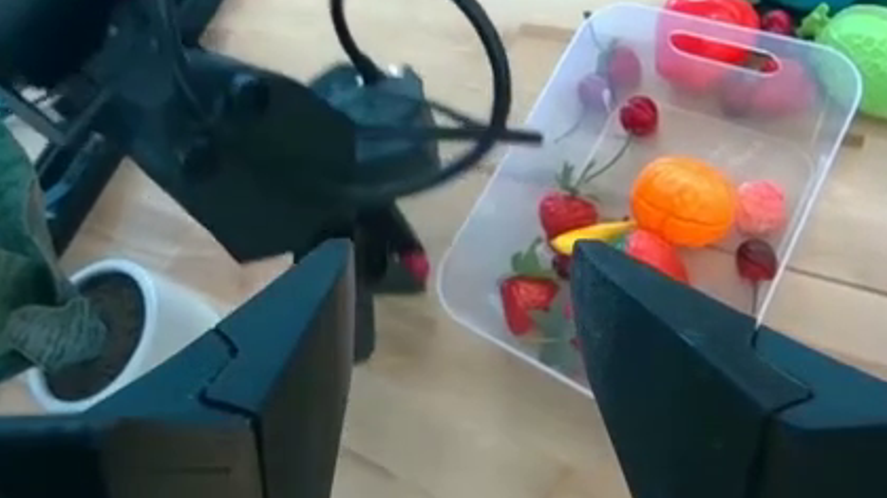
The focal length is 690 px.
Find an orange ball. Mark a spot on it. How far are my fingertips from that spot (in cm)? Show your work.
Where the fingertips would meet: at (483, 271), depth ~ 10.9 cm
Orange ball: at (683, 195), depth ~ 34.6 cm
Forward = object depth - fingertip depth = 34.6 - 10.9 = 23.7 cm
Right of the fingertips ~ 12.4 cm
Down from the fingertips ~ 0.2 cm
Total distance = sqrt(forward**2 + right**2 + down**2) = sqrt(23.7**2 + 12.4**2 + 0.2**2) = 26.7 cm
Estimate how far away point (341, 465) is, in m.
0.39
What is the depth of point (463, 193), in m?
0.45
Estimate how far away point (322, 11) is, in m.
0.59
